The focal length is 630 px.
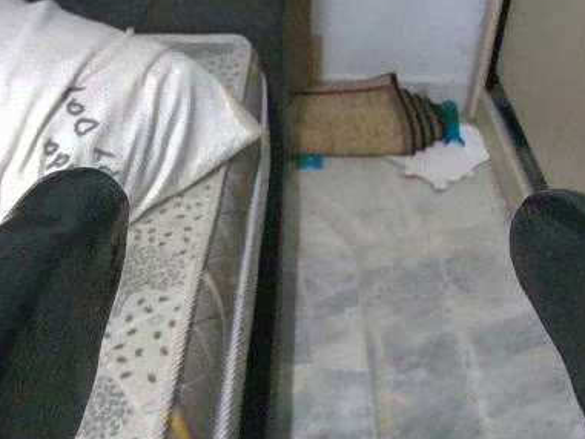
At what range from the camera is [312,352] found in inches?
42.28

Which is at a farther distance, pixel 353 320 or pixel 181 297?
pixel 353 320

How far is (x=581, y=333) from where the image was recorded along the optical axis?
3.45 inches

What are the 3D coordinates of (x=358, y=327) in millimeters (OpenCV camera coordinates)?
(115, 189, 1113)

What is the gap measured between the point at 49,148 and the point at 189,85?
7.37 inches

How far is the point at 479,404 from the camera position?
100.5cm

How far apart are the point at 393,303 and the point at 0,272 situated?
1.12 meters

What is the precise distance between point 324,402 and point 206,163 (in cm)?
47.5

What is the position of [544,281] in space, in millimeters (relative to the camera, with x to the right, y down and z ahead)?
(38, 9, 96)

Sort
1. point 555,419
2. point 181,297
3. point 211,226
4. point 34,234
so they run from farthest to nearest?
1. point 555,419
2. point 211,226
3. point 181,297
4. point 34,234

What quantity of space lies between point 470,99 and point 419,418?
900 mm

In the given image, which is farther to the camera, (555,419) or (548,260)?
(555,419)

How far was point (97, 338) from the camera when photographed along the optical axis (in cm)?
8.9

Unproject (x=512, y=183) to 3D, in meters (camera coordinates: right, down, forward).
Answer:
(0.470, -0.078, 1.337)

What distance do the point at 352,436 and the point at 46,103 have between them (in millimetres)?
659

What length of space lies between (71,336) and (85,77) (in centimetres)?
60.3

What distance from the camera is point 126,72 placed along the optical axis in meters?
0.66

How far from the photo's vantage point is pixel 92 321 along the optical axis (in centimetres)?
8.6

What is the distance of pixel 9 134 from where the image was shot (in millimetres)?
568

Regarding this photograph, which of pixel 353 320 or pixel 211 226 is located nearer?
pixel 211 226

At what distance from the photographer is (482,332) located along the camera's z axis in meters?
1.11

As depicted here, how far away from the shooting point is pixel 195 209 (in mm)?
691

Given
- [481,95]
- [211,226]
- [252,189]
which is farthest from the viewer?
[481,95]
